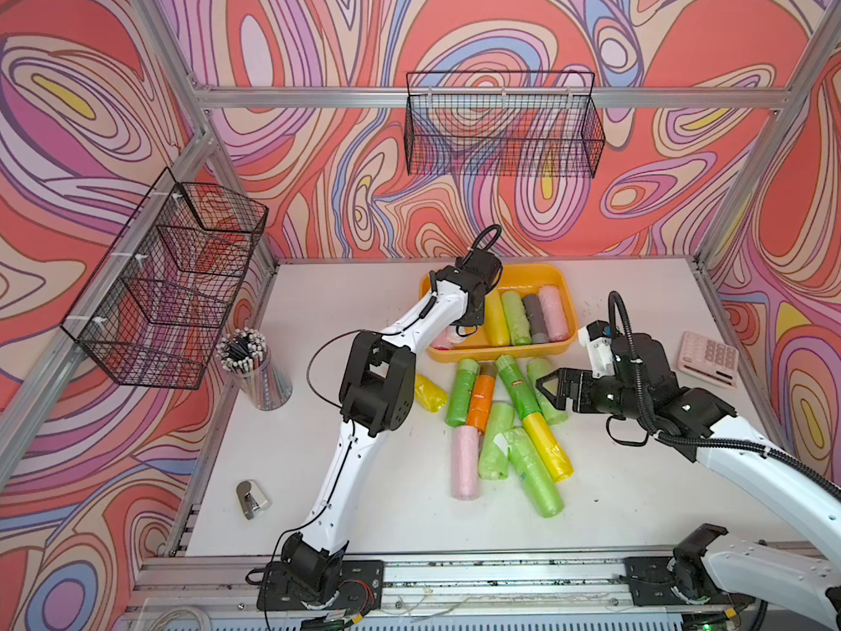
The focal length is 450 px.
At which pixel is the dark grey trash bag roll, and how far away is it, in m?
(537, 327), 1.041 m
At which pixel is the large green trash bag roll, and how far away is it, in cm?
(540, 488), 81.4 cm
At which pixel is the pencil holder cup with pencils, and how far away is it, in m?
(243, 352), 0.872 m
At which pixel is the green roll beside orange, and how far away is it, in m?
(463, 387), 0.949 m
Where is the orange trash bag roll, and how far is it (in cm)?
(478, 416), 91.8 cm
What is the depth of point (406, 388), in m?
0.627
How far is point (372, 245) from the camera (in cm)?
121.9
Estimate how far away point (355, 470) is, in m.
0.637
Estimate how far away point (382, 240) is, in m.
1.214
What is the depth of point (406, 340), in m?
0.642
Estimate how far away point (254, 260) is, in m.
1.193
